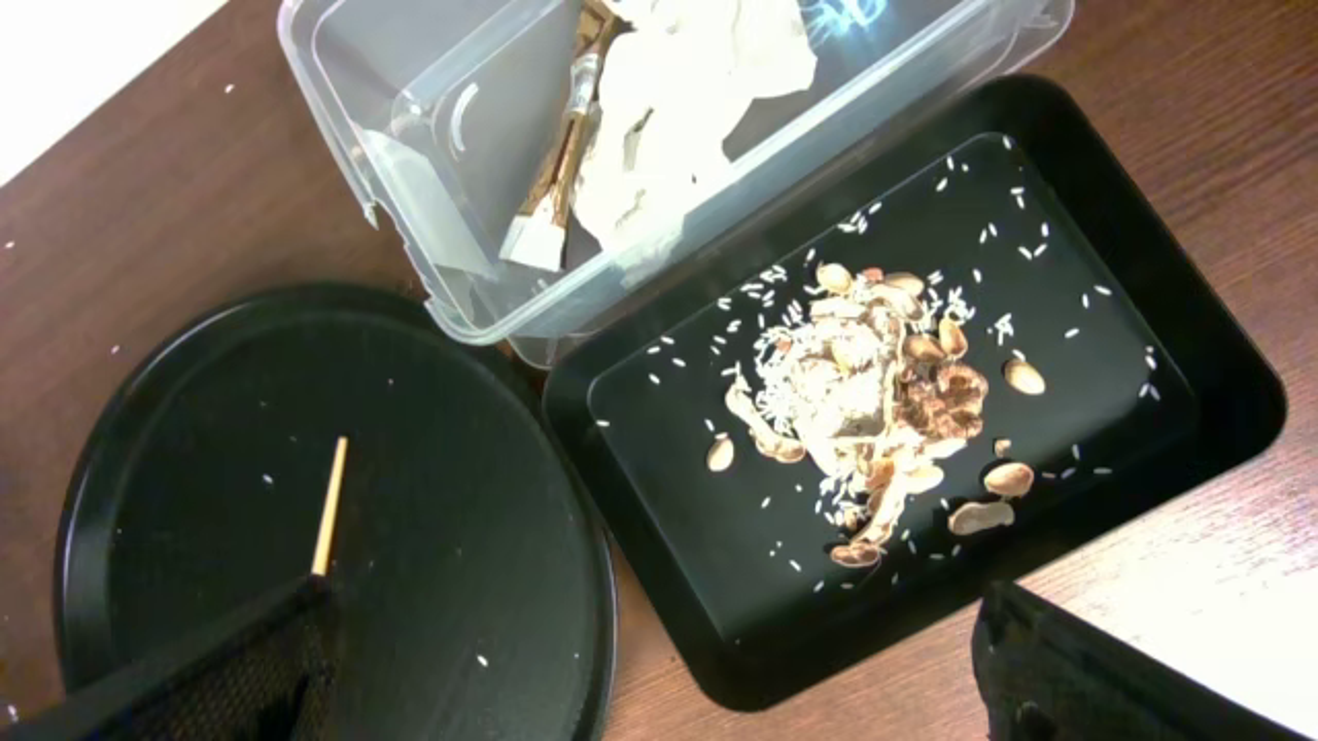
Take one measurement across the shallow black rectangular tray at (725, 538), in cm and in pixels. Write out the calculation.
Real span ≈ 27.7 cm
Edges: (624, 551), (1170, 236)
Span in pixels = sqrt((1170 - 624)^2 + (551 - 236)^2) = 630 px
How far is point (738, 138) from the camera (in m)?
0.343
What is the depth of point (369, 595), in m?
0.383
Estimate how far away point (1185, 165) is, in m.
0.306
